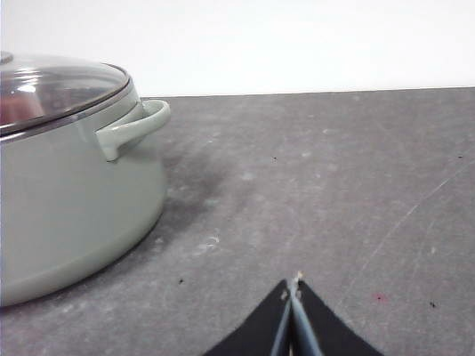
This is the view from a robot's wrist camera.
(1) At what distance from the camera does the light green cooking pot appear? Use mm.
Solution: 290 millimeters
